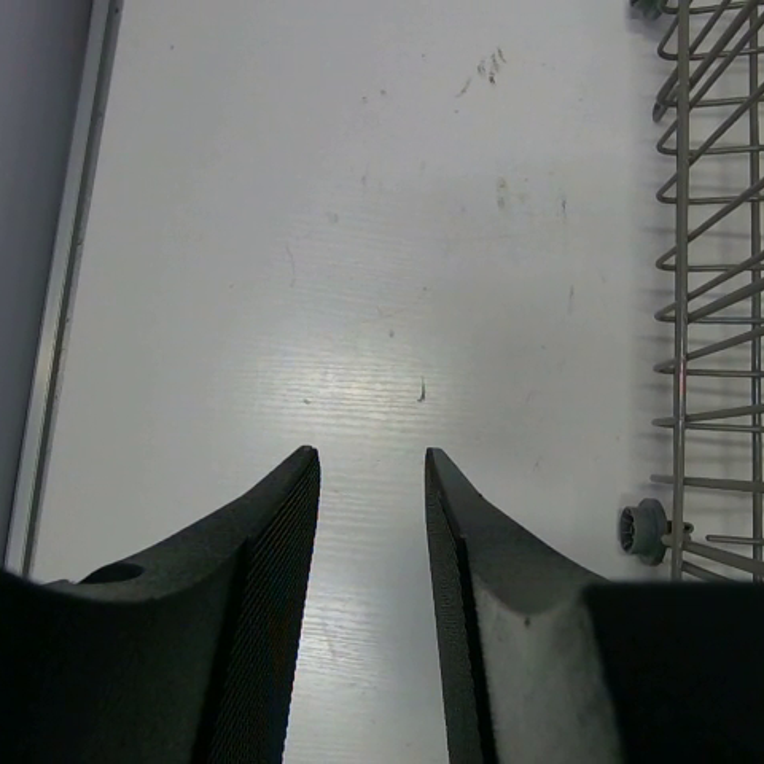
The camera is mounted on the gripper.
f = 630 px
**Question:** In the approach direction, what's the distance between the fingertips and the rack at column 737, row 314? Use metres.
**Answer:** 0.193

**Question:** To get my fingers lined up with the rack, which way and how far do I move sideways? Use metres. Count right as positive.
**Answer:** 0.211

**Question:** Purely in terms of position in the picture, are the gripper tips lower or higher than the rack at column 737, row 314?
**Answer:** lower

